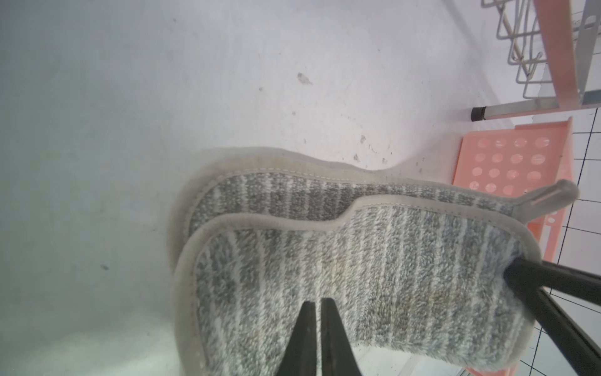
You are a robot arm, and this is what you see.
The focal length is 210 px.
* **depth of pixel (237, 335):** 97 mm.
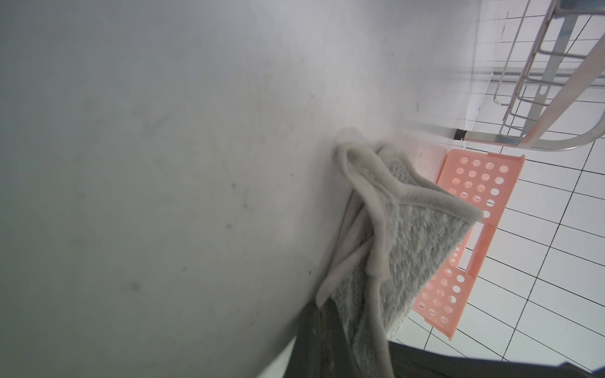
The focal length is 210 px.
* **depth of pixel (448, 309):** 265 mm.
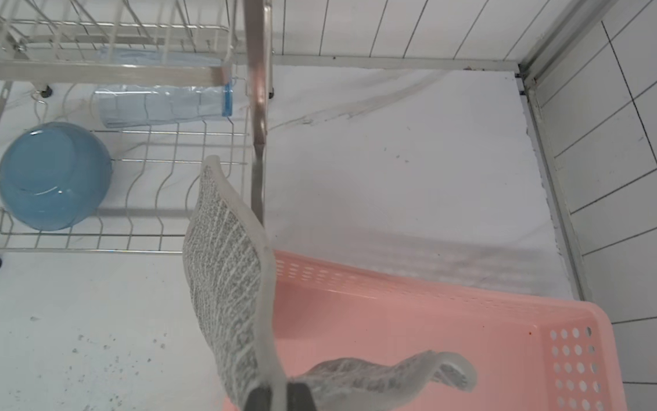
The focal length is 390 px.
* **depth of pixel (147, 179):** 465 mm.
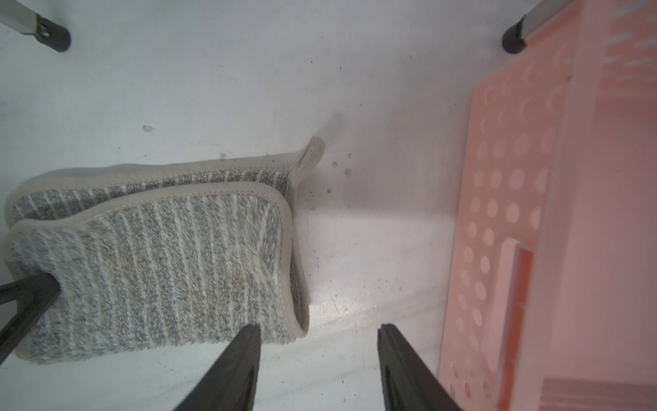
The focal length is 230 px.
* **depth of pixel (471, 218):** 148 mm.
